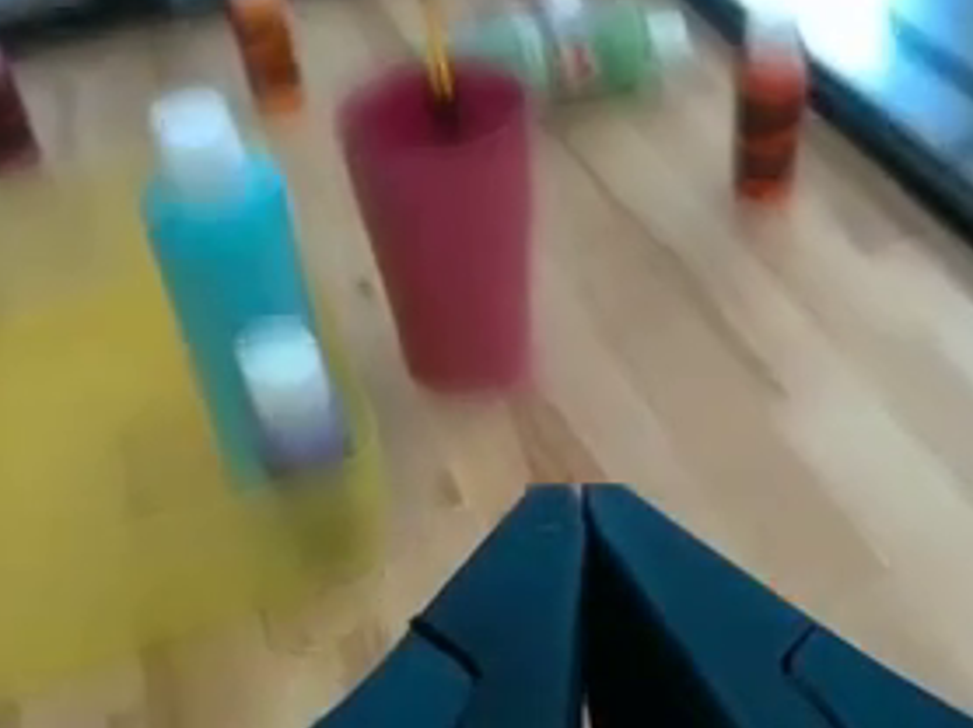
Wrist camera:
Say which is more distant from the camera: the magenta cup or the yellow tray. The yellow tray.
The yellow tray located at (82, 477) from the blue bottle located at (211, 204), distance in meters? Approx. 0.176 m.
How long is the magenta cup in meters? Approx. 0.118 m.
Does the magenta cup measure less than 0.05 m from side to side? No.
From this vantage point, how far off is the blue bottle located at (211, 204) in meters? Approx. 0.364 m.
